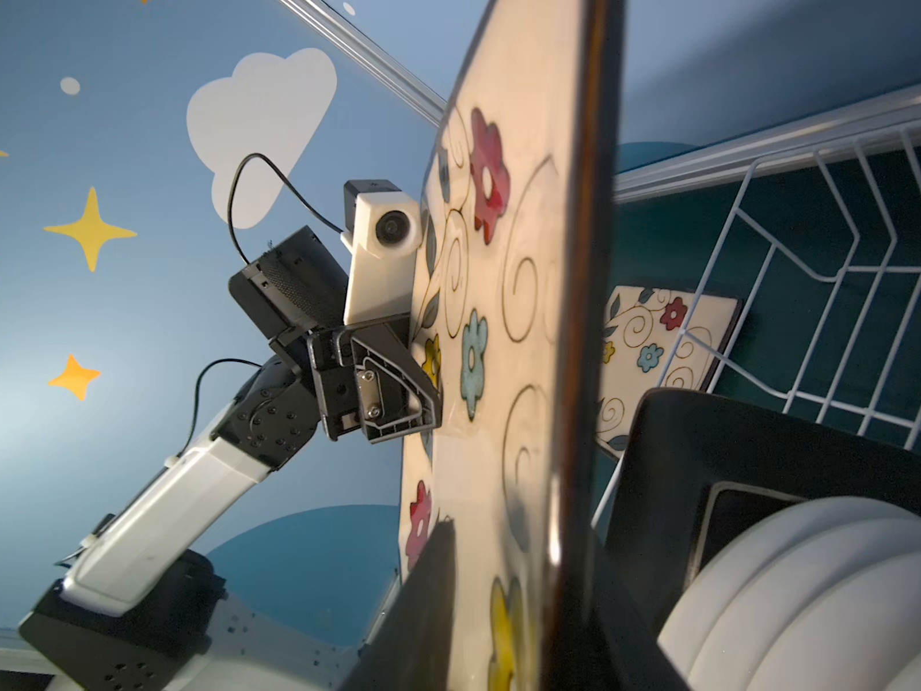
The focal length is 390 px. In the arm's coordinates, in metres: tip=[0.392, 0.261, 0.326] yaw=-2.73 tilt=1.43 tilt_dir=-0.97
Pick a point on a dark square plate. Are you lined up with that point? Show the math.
Dark square plate: at (784, 454)
Going straight down, the gripper lands at: (505, 544)
Offset right in the picture: about 0.034 m
Offset up in the picture: about 0.065 m
Picture right, in the arm's axes = (cos(yaw), sin(yaw)) = (cos(-2.73), sin(-2.73)) = (-0.916, -0.400)
Picture up, in the arm's axes = (-sin(yaw), cos(yaw)) = (0.400, -0.916)
Move = offset right * picture right + offset up * picture up = 0.034 * (-0.916, -0.400) + 0.065 * (0.400, -0.916) = (-0.005, -0.073) m
New position = tip + move = (0.392, 0.261) + (-0.005, -0.073) = (0.387, 0.188) m
Distance to move = sqrt((-0.005)^2 + (-0.073)^2) = 0.073 m
Lined up (within 0.02 m)? 0.073 >= 0.02, so no
